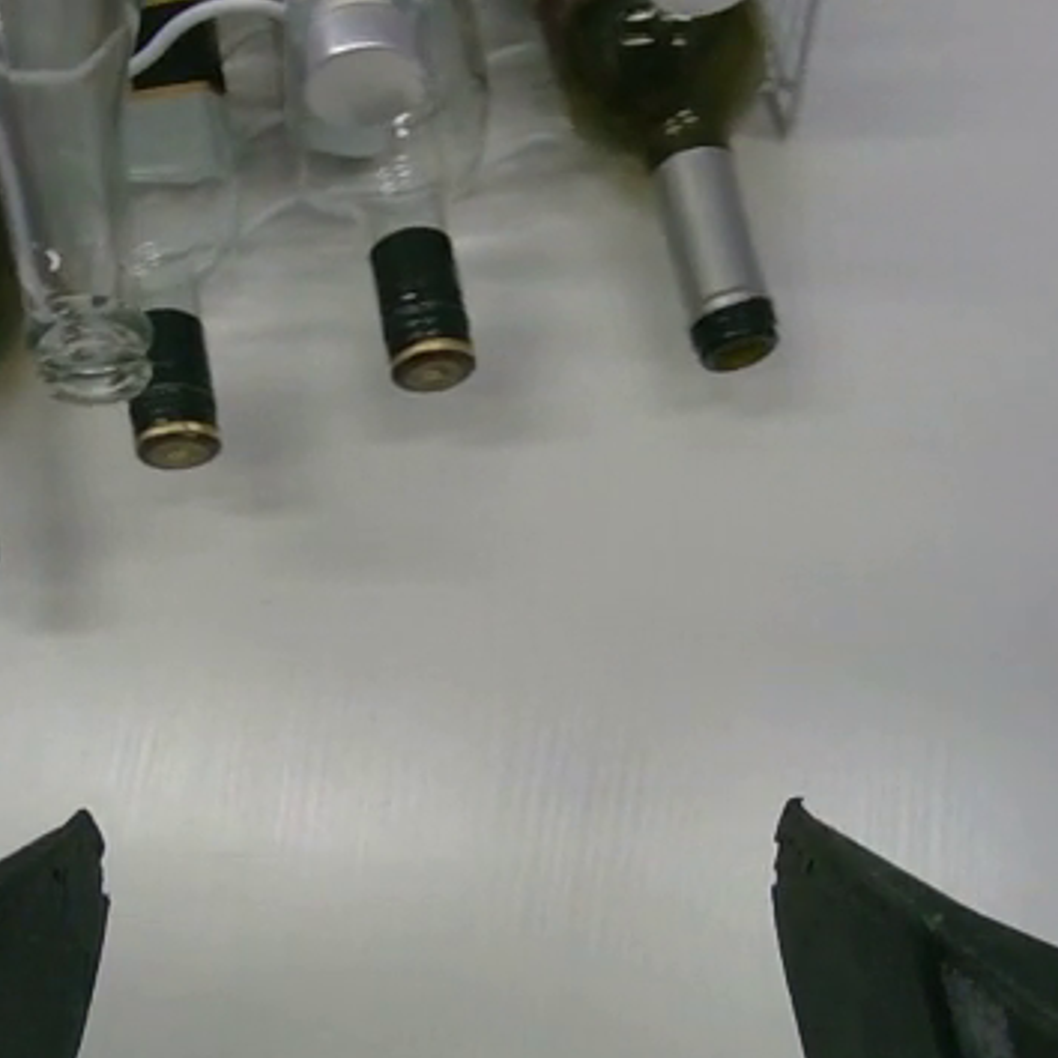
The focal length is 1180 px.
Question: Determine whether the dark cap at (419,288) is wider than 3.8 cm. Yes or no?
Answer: no

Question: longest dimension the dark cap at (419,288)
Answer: Looks like 5 cm.

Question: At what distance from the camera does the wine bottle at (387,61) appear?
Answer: 30 cm from the camera.

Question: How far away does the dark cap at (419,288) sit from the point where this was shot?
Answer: 38 cm or so.

